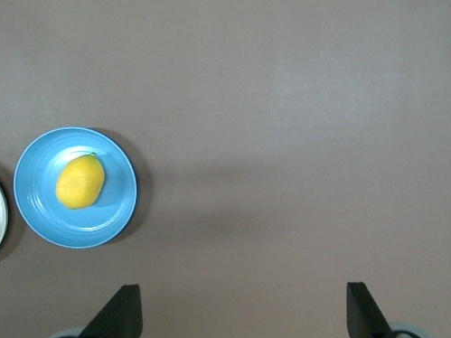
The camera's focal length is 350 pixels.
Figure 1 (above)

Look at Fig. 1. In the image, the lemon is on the left.
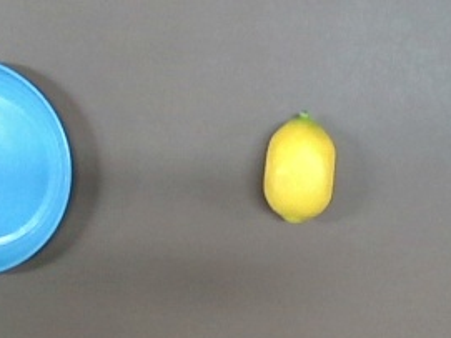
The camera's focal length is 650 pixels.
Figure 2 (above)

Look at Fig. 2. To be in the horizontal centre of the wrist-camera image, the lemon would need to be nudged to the left.
